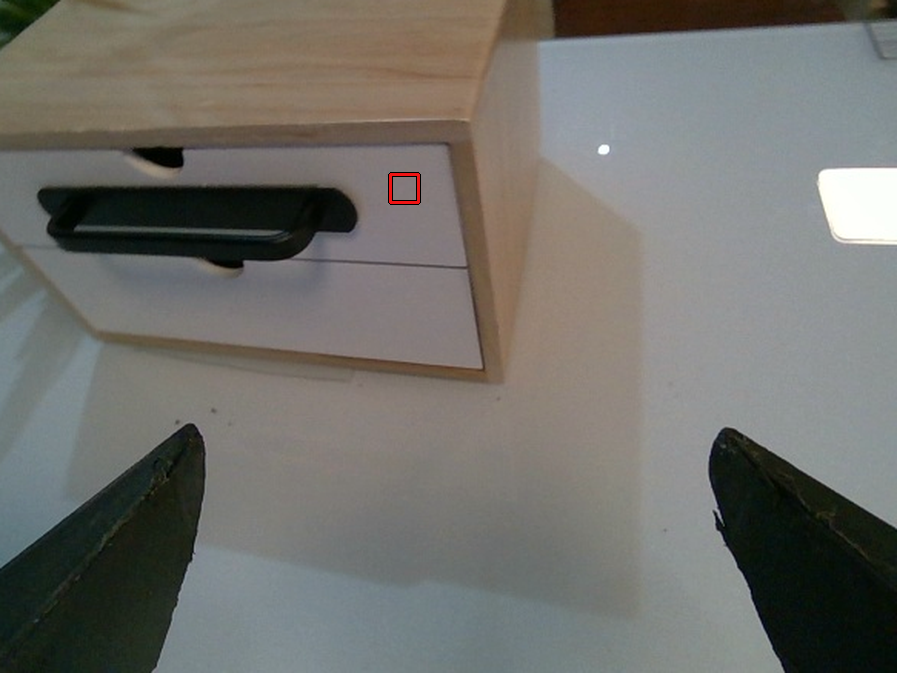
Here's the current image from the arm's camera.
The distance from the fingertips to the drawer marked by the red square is 8.4 in.
